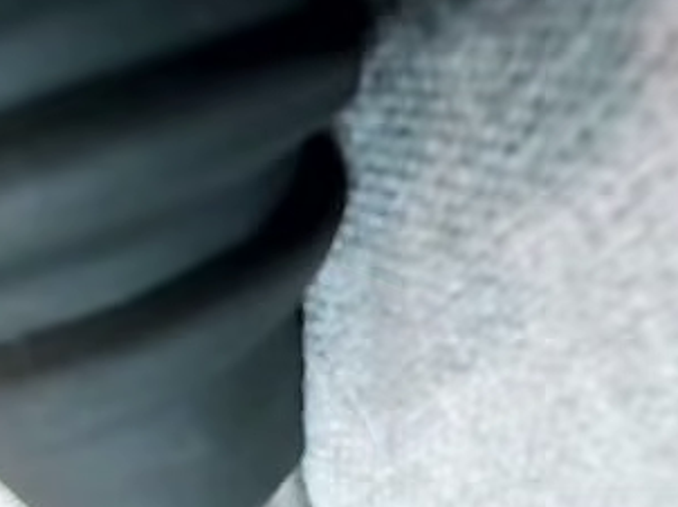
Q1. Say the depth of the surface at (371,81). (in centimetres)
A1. about 8.5 centimetres

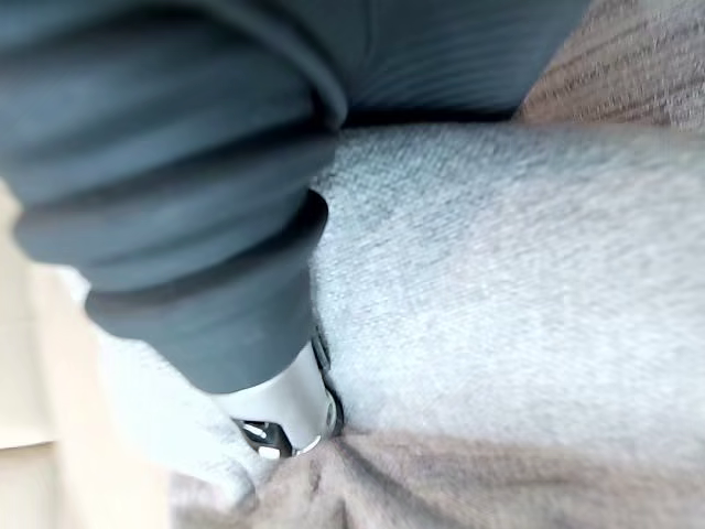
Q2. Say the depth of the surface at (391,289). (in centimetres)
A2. about 7.5 centimetres

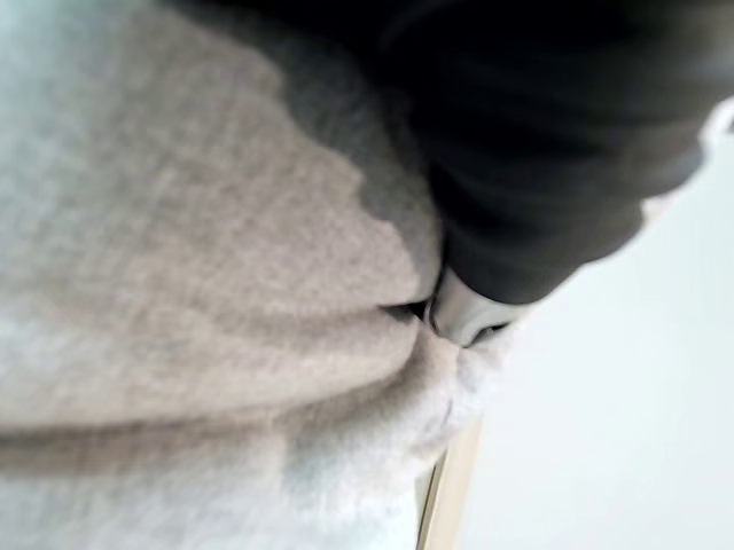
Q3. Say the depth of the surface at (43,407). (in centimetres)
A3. about 5.9 centimetres

